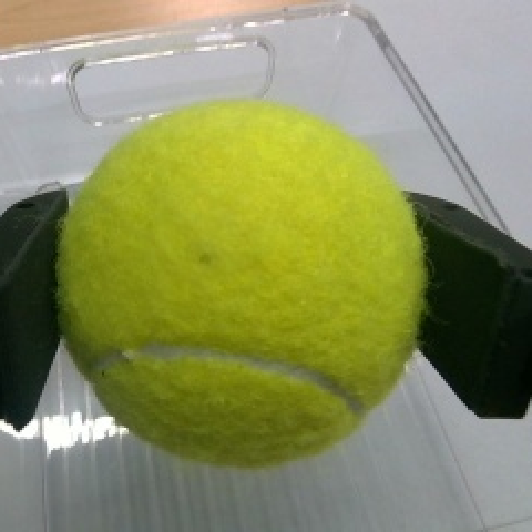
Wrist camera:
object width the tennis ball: 55 mm.
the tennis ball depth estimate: 58 mm.
